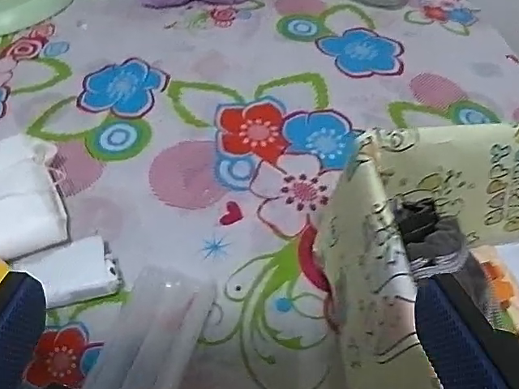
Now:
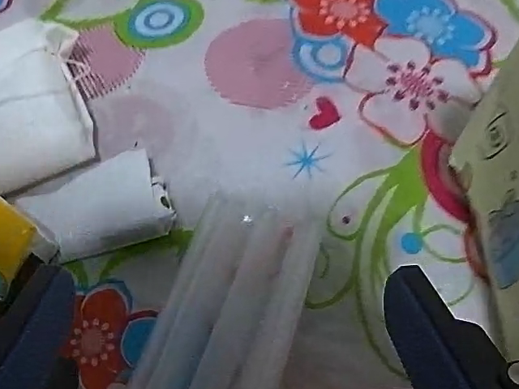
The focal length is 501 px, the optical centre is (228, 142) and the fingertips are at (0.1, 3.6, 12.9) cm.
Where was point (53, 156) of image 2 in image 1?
[38, 237]
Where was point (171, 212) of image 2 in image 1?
[117, 278]
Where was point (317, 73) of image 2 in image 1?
[230, 183]
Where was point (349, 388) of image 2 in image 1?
out of view
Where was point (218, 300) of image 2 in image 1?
[142, 337]
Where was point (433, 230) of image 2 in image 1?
[301, 296]
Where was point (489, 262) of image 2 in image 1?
[337, 317]
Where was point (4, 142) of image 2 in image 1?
[4, 224]
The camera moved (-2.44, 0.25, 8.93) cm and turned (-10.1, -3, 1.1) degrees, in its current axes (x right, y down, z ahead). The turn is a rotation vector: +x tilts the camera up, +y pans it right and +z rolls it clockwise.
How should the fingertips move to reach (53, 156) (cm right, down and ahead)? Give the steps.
Same point in image 1: (38, 237)
Lens distortion: too large to triangulate
Depth ≈ 19.3 cm
Right of the camera ≈ -7.1 cm
Down from the camera ≈ 0.6 cm
Offset = (right, down, depth) − fingertips = (-7.1, 0.6, 19.3) − (0.1, 3.6, 12.9) = (-7.2, -3.0, 6.4) cm
Between the fingers? no
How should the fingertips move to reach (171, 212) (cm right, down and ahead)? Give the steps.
Same point in image 1: (117, 278)
Lens distortion: too large to triangulate
Depth ≈ 17.1 cm
Right of the camera = (x − centre x) × depth ÷ focal length = (171 − 228) × 17.1 ÷ 501 = -1.9 cm
Down from the camera = (y − centre y) × depth ÷ focal length = (212 − 142) × 17.1 ÷ 501 = 2.4 cm
Offset = (right, down, depth) − fingertips = (-1.9, 2.4, 17.1) − (0.1, 3.6, 12.9) = (-2.0, -1.2, 4.2) cm
Between the fingers? no
